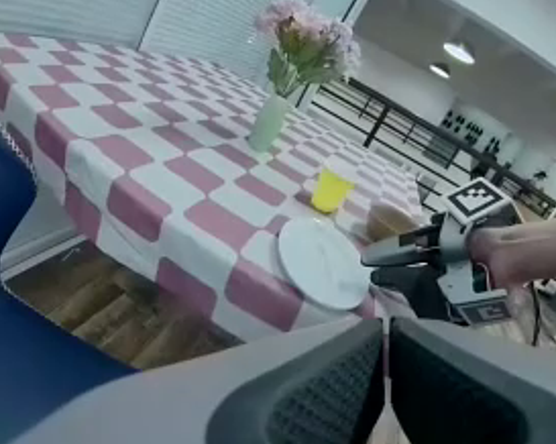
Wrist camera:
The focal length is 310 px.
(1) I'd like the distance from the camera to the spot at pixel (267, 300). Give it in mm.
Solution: Roughly 359 millimeters.
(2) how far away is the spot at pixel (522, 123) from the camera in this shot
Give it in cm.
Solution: 330.1 centimeters from the camera.
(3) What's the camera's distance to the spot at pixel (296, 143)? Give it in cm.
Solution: I'd say 84.4 centimeters.
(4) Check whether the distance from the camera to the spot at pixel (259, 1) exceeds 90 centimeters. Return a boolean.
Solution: True
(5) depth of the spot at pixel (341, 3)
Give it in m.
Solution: 2.057 meters, roughly.
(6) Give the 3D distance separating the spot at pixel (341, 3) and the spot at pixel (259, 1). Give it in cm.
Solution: It comes to 121.8 centimeters.
